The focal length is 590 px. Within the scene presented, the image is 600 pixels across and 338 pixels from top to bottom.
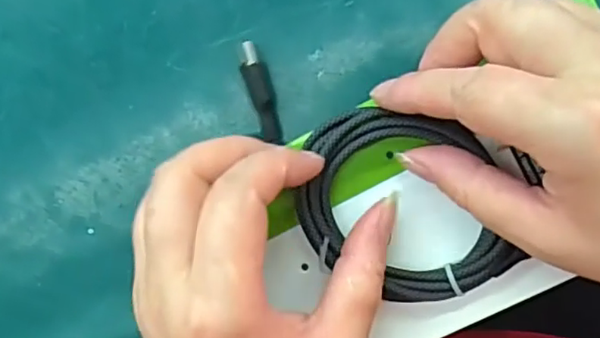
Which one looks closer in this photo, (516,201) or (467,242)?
(516,201)

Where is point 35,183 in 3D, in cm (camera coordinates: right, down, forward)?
(-11.9, 0.7, 26.5)

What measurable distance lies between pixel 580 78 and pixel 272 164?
10.0cm

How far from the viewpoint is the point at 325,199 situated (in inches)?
9.32

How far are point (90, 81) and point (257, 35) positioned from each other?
0.246 feet

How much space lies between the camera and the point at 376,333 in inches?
9.92

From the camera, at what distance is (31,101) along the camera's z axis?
0.258m

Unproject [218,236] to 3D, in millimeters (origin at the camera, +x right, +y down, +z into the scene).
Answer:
(-26, 21, 189)

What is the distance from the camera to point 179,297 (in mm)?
193

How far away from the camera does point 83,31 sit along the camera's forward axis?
25.3 cm

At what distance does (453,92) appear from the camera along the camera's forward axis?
19.4 cm

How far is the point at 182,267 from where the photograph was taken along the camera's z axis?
7.75 inches

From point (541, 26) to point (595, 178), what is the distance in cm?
5.0

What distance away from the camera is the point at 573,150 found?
172 mm

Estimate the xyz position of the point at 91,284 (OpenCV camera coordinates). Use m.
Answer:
(-0.095, 0.053, 0.270)

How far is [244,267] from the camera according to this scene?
0.189 m

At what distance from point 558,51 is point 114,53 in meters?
0.174

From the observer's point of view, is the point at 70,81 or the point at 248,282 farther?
the point at 70,81

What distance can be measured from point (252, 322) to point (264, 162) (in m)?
0.053

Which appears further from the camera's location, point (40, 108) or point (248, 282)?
point (40, 108)

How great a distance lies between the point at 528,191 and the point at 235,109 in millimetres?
121
